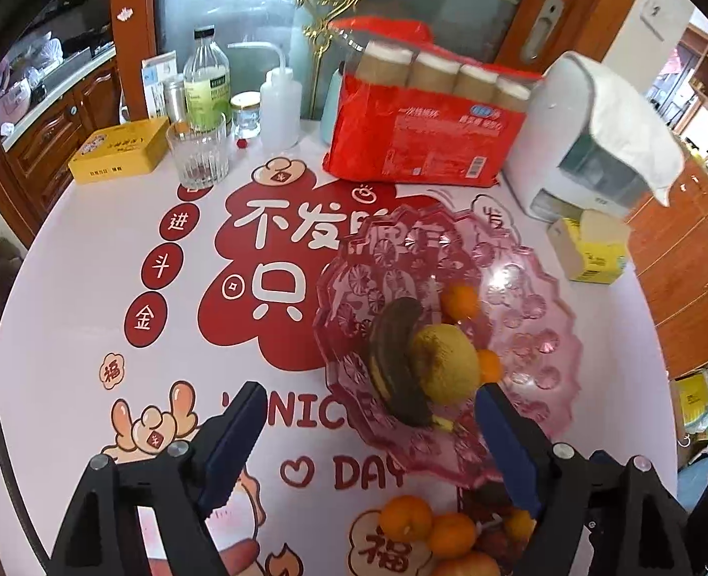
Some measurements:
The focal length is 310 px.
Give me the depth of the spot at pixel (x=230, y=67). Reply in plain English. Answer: Roughly 36.1 cm from the viewpoint.
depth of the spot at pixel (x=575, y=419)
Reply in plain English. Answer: The camera is 28.5 cm from the spot at pixel (x=575, y=419).
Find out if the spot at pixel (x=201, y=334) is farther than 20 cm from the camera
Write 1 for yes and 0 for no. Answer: 1
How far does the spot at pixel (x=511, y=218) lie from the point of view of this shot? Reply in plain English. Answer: It's roughly 44.6 cm from the lens.
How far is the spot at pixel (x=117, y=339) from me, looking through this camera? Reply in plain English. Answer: Around 25.2 cm.
